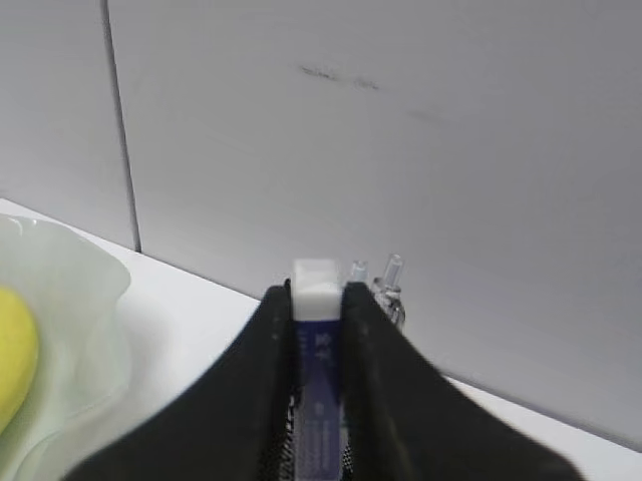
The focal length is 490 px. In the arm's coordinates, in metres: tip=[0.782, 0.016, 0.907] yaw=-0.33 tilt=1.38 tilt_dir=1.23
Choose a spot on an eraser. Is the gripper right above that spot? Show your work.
Eraser: at (318, 345)
Going straight down, the gripper lands at: (318, 325)
Error right in the image: about -0.001 m
Error up in the image: about -0.009 m
Image right, in the arm's axes = (cos(yaw), sin(yaw)) = (cos(-0.33), sin(-0.33)) = (0.946, -0.324)
Image up, in the arm's axes = (-sin(yaw), cos(yaw)) = (0.324, 0.946)
Move = error right * image right + error up * image up = -0.001 * (0.946, -0.324) + (-0.009) * (0.324, 0.946) = (-0.004, -0.008) m
Goal = tip + move = (0.782, 0.016) + (-0.004, -0.008) = (0.778, 0.008) m
Distance to move = sqrt((-0.004)^2 + (-0.008)^2) = 0.009 m
Lined up (within 0.02 m)? 0.009 < 0.02, so yes
